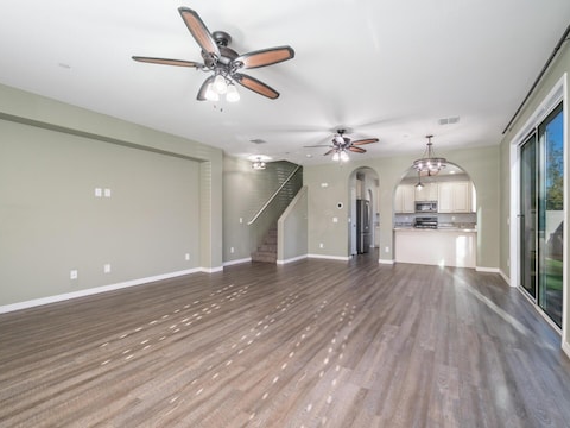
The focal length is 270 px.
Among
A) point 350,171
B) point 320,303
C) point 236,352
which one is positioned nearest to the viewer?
point 236,352

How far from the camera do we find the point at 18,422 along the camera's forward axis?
1768 millimetres

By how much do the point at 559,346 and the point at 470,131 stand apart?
13.2 feet

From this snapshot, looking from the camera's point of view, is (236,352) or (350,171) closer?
(236,352)

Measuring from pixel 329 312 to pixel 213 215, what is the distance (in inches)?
154

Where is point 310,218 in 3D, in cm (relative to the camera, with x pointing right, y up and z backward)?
(86, -14, -859)

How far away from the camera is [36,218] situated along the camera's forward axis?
13.6 feet

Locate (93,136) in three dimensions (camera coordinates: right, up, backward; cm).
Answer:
(-318, 129, -459)

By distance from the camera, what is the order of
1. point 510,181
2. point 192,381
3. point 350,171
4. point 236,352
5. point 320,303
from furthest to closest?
point 350,171 > point 510,181 > point 320,303 > point 236,352 > point 192,381

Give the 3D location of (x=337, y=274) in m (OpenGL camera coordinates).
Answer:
(1.24, -1.39, -6.06)

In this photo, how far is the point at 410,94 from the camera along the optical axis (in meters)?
3.61

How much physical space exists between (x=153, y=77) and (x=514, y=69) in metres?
4.27

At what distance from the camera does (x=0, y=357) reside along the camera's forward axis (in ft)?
8.64

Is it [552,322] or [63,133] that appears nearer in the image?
[552,322]

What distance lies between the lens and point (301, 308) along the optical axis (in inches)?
150

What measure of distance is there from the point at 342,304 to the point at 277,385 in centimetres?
208

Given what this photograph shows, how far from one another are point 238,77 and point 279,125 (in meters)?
2.31

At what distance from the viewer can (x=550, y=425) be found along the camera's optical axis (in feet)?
5.17

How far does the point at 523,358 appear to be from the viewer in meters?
2.34

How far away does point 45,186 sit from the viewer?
13.9 ft

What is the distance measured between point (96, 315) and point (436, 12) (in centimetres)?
508

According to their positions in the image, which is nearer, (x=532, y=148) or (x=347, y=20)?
(x=347, y=20)

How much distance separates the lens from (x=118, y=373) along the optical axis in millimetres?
2291
